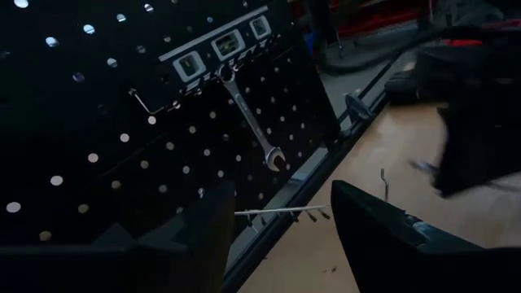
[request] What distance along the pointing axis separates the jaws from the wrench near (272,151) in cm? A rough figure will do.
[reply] 25 cm
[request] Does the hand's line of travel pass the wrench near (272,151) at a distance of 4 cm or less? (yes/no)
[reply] no
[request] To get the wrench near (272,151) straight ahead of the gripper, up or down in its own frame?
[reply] down
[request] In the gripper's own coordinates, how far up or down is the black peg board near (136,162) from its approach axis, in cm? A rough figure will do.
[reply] 5 cm down
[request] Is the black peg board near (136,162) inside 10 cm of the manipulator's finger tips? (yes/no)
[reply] no
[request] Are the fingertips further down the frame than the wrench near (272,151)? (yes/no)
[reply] yes
